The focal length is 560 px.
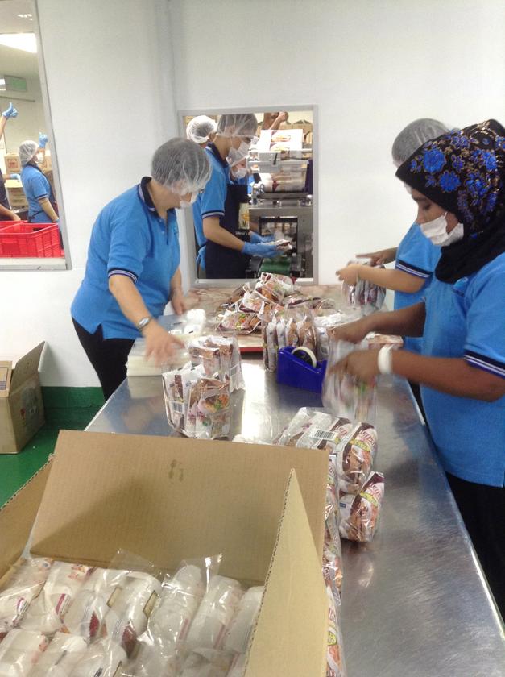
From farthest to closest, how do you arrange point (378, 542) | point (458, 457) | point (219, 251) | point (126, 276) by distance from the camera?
point (219, 251) → point (126, 276) → point (458, 457) → point (378, 542)

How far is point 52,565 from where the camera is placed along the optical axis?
950 mm

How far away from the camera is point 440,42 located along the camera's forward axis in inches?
118

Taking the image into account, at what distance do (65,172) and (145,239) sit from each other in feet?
4.58

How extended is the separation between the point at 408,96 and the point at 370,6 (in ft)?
1.65

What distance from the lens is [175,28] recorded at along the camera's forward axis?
311cm

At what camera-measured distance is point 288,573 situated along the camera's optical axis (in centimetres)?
64

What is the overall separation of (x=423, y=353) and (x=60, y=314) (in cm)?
261

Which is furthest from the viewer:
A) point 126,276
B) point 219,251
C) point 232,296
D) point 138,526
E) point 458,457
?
point 219,251

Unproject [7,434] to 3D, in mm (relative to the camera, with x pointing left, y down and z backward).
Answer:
(1453, 571, -3303)

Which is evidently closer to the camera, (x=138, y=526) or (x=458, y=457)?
(x=138, y=526)

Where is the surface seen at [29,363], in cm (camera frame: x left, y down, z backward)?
(139, 15, -346)

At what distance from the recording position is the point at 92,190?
3.30 metres

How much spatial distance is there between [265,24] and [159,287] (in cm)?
166

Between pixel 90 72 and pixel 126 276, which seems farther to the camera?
pixel 90 72

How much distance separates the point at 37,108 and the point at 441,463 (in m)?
3.09

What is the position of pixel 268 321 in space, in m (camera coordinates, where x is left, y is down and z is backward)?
(-0.06, -0.06, -2.13)

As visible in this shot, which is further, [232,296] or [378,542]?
[232,296]

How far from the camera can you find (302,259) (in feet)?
11.5

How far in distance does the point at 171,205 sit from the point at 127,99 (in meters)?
1.23

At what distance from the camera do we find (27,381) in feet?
11.4

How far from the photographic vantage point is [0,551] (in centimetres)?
90

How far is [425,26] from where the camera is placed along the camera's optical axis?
297cm
